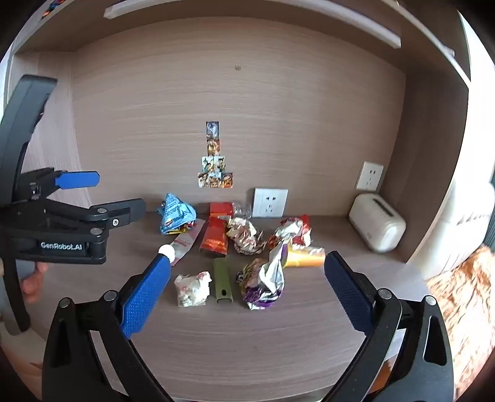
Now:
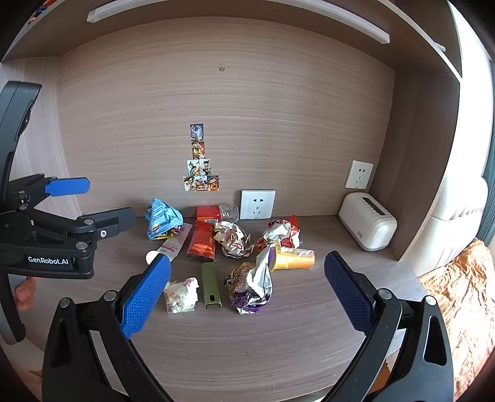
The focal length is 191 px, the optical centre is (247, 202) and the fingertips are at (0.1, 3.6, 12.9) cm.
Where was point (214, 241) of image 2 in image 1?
[226, 237]
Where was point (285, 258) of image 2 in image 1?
[296, 255]
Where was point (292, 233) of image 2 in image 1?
[304, 232]
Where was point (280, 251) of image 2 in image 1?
[292, 248]
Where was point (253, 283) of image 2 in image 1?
[266, 278]
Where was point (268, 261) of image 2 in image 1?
[281, 257]
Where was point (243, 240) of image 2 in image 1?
[255, 237]
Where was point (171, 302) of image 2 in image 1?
[182, 296]
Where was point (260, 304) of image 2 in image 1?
[271, 300]
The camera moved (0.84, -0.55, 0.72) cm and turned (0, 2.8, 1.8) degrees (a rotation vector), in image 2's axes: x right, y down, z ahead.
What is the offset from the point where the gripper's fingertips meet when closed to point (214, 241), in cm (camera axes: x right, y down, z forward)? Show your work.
In image 1: (226, 237)
Lens distortion: small
Without the rotation = (226, 237) rotated by (0, -2.8, -1.8) degrees = (218, 238)
Parallax in x = 218 − 214 = 4 px, too small to triangulate
Depth by eye ≈ 38.2 cm
Right of the camera ≈ -6.8 cm
Down from the camera ≈ 7.9 cm
From the fingertips = (right, down, depth) − fingertips = (-6.8, 7.9, 38.2) − (0.1, 3.6, 12.9) = (-6.9, 4.3, 25.3) cm
Between the fingers? no
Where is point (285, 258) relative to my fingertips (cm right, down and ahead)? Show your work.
In image 1: (296, 255)
Lens distortion: small
Without the rotation = (296, 255) rotated by (0, -2.8, -1.8) degrees = (288, 253)
Parallax in y = 253 − 258 = -5 px, too small to triangulate
Depth by eye ≈ 33.6 cm
Right of the camera ≈ 7.1 cm
Down from the camera ≈ 10.2 cm
From the fingertips = (right, down, depth) − fingertips = (7.1, 10.2, 33.6) − (0.1, 3.6, 12.9) = (7.0, 6.6, 20.7) cm
Between the fingers? no
